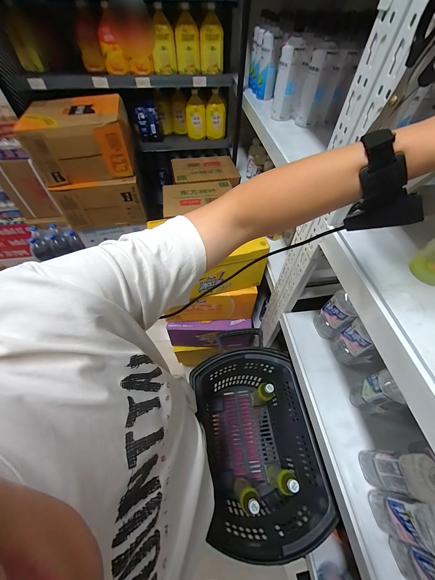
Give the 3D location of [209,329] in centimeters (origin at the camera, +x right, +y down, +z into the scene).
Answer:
(-3.6, 18.6, 104.1)

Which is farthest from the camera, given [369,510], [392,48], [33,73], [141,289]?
[33,73]

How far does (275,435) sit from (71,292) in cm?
103.3

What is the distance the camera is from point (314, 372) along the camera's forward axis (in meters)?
0.66

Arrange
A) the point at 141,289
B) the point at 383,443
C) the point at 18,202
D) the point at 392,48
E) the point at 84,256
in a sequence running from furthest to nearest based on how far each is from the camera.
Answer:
the point at 18,202 → the point at 383,443 → the point at 392,48 → the point at 141,289 → the point at 84,256

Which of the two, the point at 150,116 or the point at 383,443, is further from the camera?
the point at 150,116

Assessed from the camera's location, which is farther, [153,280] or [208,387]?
[208,387]

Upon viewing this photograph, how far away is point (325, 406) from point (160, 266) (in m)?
0.61

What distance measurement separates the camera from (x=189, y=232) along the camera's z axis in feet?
0.81

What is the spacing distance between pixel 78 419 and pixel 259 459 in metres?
0.96

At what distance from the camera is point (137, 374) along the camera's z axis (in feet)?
0.82

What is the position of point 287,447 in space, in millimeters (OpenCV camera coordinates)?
(279, 625, 882)

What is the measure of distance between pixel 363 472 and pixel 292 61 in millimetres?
1125

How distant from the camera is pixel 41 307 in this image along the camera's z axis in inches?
7.07

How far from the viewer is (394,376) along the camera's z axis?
0.35 m

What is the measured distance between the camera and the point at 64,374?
0.606 ft

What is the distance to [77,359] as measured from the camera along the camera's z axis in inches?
7.63

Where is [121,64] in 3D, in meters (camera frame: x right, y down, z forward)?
(-0.402, -0.945, 0.931)

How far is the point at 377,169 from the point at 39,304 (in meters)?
0.32

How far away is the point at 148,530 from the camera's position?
8.62 inches

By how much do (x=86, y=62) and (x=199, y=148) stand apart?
22.07 inches

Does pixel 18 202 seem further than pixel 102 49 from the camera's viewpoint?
Yes

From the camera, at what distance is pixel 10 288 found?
0.585 ft
